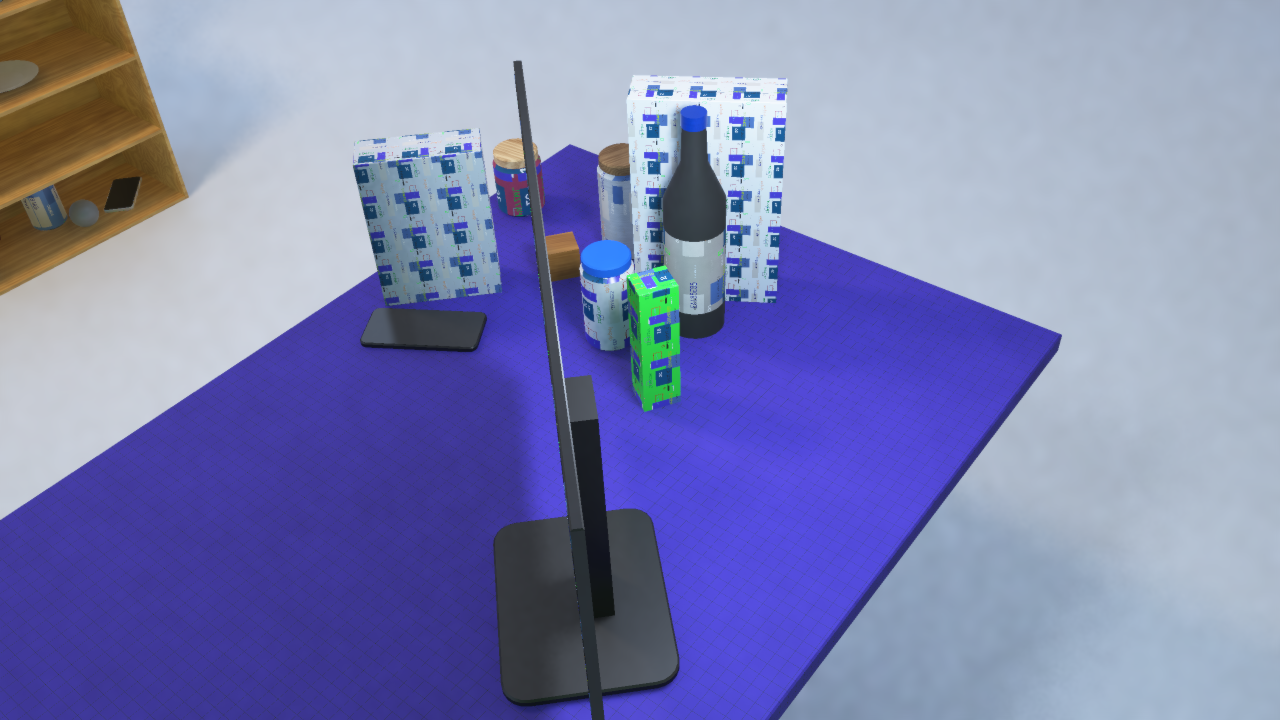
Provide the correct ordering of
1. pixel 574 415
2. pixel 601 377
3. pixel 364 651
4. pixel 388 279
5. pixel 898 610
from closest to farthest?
pixel 574 415, pixel 364 651, pixel 601 377, pixel 388 279, pixel 898 610

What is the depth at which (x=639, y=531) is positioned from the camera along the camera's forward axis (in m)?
1.201

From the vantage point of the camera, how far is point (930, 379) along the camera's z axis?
137.5cm

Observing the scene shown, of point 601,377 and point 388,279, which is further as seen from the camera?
point 388,279

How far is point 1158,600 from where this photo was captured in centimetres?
187.9

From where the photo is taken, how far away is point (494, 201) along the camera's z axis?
5.582 feet

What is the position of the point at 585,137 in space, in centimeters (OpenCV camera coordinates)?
(-14.6, -59.7, 306.4)

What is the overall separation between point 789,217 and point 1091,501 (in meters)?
1.025

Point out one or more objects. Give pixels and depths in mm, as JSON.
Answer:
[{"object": "bottle", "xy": [696, 231], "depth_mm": 1338}]

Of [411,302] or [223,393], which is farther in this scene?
[411,302]

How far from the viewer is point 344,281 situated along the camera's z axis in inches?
103.14

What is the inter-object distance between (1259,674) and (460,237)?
138.8 cm

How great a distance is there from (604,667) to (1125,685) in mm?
1063

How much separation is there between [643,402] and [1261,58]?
275.8 cm

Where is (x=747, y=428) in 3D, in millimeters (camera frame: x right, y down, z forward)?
(125, 79, 1324)

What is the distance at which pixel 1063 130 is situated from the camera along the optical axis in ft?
9.841

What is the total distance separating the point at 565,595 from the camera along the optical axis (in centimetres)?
114.2

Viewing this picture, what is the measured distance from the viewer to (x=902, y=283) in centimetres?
151.7
